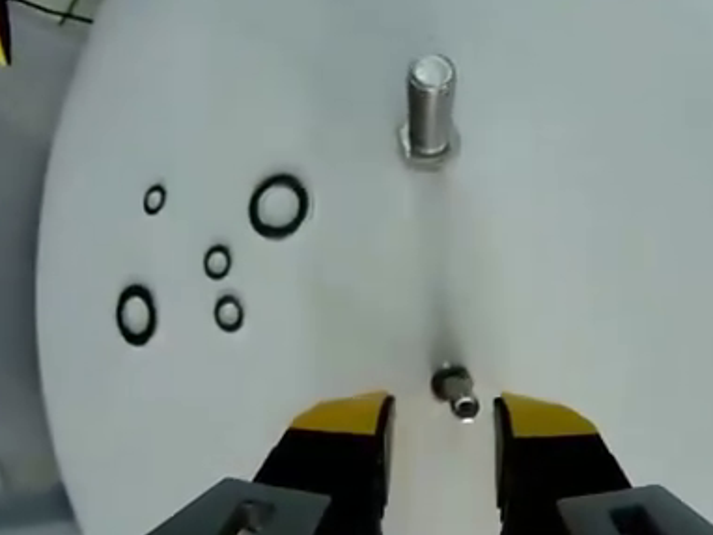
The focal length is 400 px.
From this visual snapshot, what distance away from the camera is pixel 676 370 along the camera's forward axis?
0.16 metres

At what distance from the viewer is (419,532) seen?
168 millimetres

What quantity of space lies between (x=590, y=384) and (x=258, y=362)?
165mm

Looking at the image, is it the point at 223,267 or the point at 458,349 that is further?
the point at 223,267

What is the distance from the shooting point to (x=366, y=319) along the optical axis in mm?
188

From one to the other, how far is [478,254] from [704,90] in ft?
0.69

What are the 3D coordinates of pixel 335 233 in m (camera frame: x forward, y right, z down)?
(0.197, -0.011, -0.016)

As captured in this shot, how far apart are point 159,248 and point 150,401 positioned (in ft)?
0.29

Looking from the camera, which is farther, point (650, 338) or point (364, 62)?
point (364, 62)

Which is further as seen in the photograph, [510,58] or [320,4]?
[320,4]

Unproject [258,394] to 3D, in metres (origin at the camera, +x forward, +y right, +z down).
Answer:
(0.191, -0.051, 0.065)

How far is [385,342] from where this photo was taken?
18.5cm

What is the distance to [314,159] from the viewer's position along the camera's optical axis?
0.20 metres

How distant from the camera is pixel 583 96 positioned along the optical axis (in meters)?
0.19

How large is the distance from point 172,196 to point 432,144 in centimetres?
15.2

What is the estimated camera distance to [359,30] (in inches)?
8.46

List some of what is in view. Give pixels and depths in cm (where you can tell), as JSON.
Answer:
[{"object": "small bolt", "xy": [458, 390]}, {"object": "large bolt", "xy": [430, 109], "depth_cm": 14.5}]

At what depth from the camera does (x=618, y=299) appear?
16.8 centimetres
